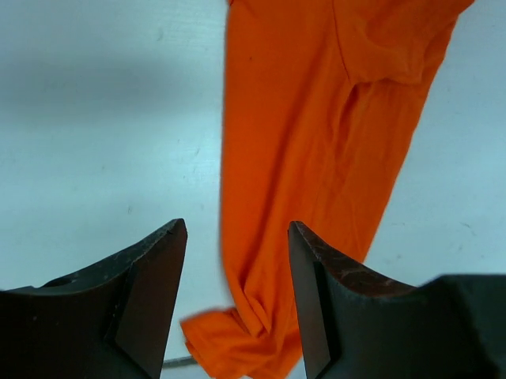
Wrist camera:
> sideways offset the fabric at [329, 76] vs gripper
A rough figure will do.
right: 0.08 m
> what's the forward distance to the fabric from the fingertips along the tool axis
A rough figure will do.
0.17 m
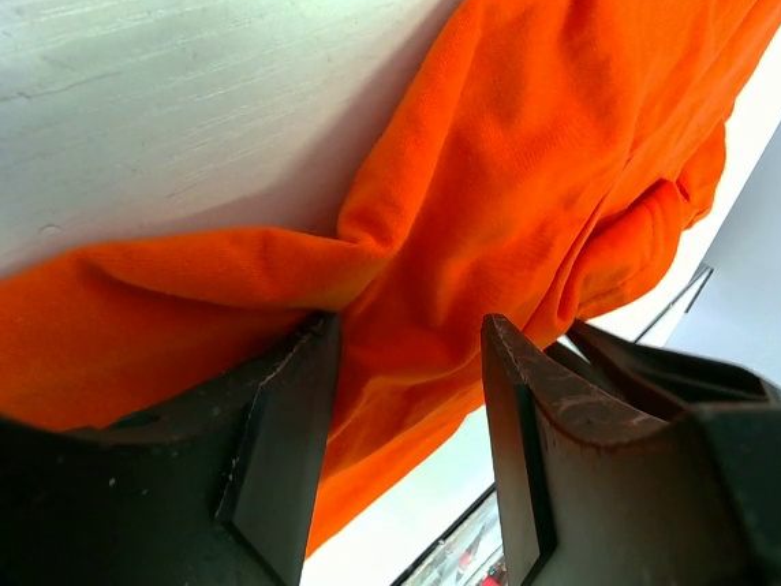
> sideways offset the fabric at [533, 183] vs gripper
A rough figure will do.
right: 0.03 m
> what's the forward distance to the fabric from the fingertips along the tool axis
A rough figure will do.
0.03 m
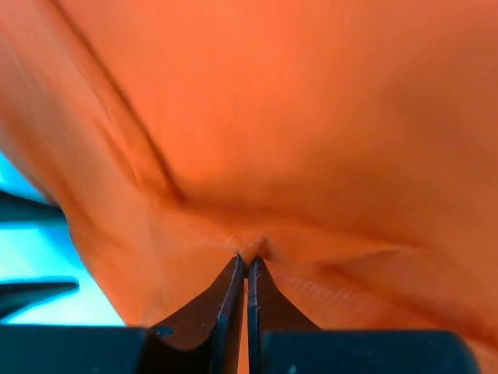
> sideways offset the fabric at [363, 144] vs gripper
A rough figure will do.
right: 0.05 m
> what's the forward distance to the fabric from the fingertips along the tool axis
A rough figure will do.
0.05 m
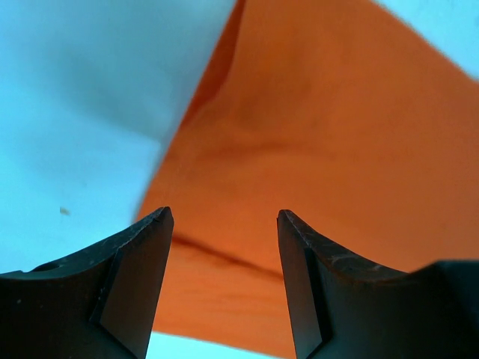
> sideways offset the fabric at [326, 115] vs gripper
A rough figure will do.
right: 0.06 m
> what's the forward distance to the fabric from the fingertips along the tool axis
A rough figure will do.
0.06 m
